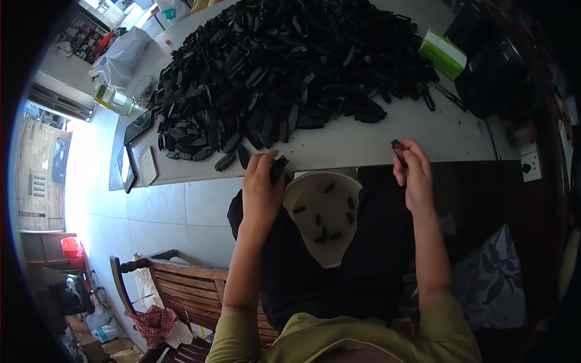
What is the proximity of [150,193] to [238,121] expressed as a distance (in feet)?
4.05

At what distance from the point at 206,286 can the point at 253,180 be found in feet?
2.07

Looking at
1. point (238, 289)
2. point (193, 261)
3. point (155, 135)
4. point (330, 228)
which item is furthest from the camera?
point (193, 261)

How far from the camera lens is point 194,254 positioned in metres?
0.93

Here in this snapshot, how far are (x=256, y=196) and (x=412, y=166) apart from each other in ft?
0.78

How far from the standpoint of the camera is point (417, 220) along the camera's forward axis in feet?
0.86

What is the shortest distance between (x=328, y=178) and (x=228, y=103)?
595 millimetres

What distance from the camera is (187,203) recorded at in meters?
0.97

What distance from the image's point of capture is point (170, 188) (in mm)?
1028

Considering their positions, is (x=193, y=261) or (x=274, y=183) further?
(x=193, y=261)

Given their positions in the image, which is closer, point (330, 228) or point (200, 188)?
point (330, 228)

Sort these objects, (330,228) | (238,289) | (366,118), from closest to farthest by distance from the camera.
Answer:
1. (238,289)
2. (366,118)
3. (330,228)

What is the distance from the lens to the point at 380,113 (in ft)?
1.06

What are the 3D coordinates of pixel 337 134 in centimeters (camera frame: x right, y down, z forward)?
(6.8, -9.2, 34.1)

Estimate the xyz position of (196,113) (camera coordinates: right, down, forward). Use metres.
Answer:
(-0.242, -0.160, 0.357)

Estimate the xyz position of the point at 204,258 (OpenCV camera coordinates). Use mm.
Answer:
(-566, 437, 916)

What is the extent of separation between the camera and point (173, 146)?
14.66 inches

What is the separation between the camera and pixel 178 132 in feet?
1.20

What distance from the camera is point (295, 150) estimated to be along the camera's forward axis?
1.142 feet

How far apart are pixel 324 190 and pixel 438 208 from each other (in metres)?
0.56

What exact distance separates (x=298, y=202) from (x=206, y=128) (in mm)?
584

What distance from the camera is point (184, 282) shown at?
60.3cm
